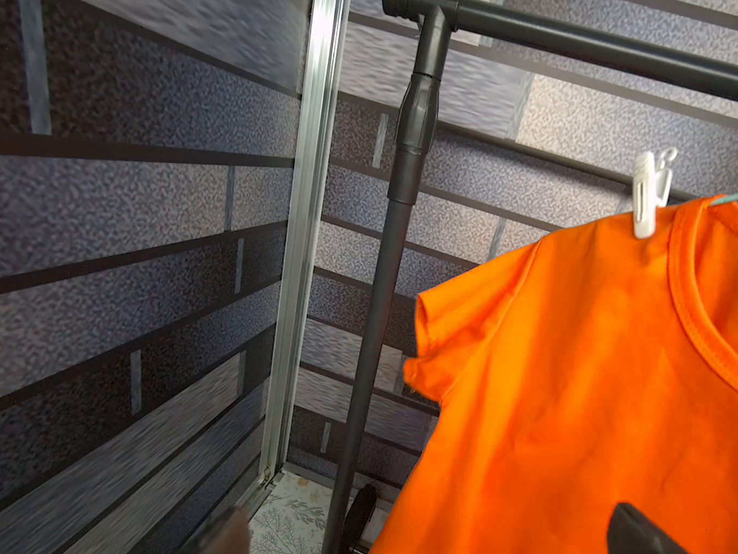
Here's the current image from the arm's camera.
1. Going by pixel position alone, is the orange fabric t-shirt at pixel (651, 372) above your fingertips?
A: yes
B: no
A
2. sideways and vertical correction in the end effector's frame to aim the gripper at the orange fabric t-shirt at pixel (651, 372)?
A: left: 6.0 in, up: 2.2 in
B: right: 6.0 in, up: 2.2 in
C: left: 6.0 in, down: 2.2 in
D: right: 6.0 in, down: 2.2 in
D
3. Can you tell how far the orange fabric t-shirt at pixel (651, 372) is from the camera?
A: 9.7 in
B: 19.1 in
A
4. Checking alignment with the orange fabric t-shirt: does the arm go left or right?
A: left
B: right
B
